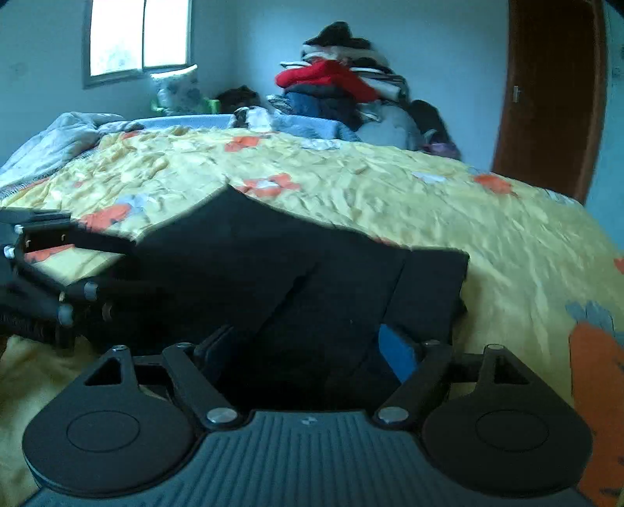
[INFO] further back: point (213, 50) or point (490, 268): Point (213, 50)
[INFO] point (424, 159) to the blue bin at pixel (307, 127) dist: 59 cm
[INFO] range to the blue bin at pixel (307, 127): 102 cm
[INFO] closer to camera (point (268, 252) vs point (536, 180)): Point (268, 252)
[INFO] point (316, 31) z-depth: 202 cm
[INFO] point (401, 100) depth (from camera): 188 cm
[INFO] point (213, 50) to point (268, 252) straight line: 312 cm
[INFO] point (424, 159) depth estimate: 57 cm
